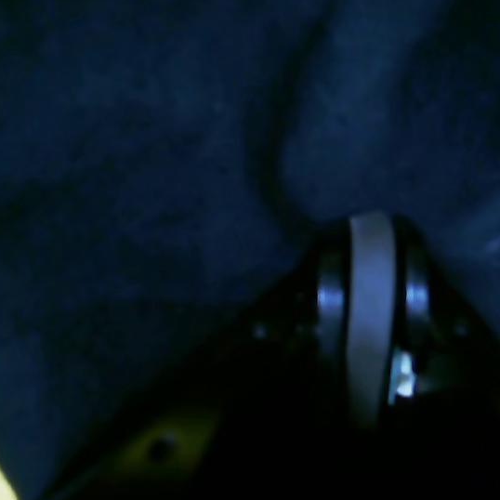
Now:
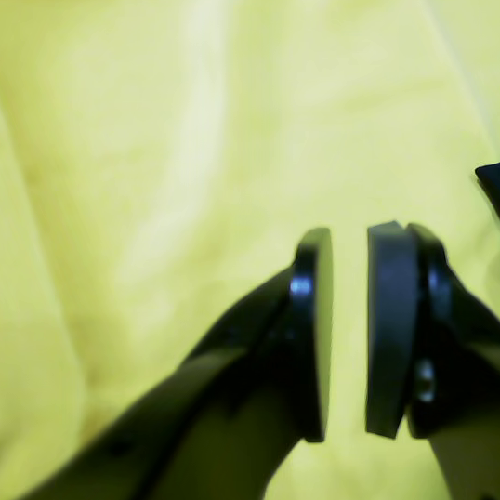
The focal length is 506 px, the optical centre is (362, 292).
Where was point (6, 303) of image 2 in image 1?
out of view
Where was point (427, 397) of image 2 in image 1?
on the gripper
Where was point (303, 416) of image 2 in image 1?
on the gripper
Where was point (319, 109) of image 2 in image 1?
out of view
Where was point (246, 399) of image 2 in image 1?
on the gripper
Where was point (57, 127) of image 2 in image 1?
out of view
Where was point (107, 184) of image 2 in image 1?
out of view
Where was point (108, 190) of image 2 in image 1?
out of view
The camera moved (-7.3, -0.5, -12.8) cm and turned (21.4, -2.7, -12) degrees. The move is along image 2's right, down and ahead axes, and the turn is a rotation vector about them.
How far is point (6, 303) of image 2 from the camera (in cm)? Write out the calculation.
Same point in image 1: out of view, so can't triangulate
Depth ≈ 19.1 cm
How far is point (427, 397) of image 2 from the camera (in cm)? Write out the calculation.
Same point in image 1: it moves with the camera, so can't triangulate
Depth ≈ 9.8 cm
